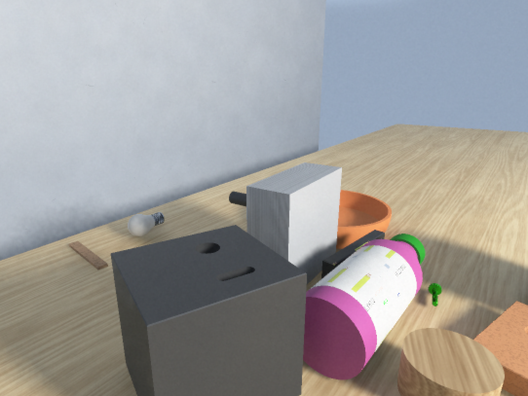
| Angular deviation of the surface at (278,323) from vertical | 0° |
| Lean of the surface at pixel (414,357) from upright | 89° |
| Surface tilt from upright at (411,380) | 0° |
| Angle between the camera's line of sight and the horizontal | 18° |
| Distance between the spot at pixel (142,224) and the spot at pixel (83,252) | 64 mm |
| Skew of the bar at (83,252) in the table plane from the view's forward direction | 48° |
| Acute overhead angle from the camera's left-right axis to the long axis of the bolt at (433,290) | 67° |
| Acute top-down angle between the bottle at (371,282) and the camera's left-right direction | 52° |
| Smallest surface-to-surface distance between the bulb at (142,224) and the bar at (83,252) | 45 mm |
